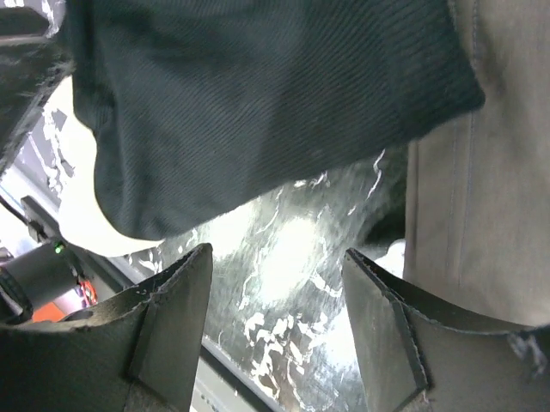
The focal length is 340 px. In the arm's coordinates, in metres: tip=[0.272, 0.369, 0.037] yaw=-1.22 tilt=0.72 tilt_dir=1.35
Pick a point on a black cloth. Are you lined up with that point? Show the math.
Black cloth: at (215, 102)
Going straight down, the gripper lands at: (305, 228)
Offset right in the picture: about -0.034 m
Offset up in the picture: about 0.060 m
Picture right, in the arm's axes = (cos(yaw), sin(yaw)) = (cos(-1.22), sin(-1.22)) = (0.344, -0.939)
Picture up, in the arm's axes = (-sin(yaw), cos(yaw)) = (0.939, 0.344)
Move = offset right * picture right + offset up * picture up = -0.034 * (0.344, -0.939) + 0.060 * (0.939, 0.344) = (0.045, 0.053) m
New position = tip + move = (0.272, 0.369) + (0.045, 0.053) = (0.317, 0.422) m
Length of the move = sqrt(0.045^2 + 0.053^2) = 0.070 m
Lined up (within 0.02 m)? 0.070 >= 0.02, so no
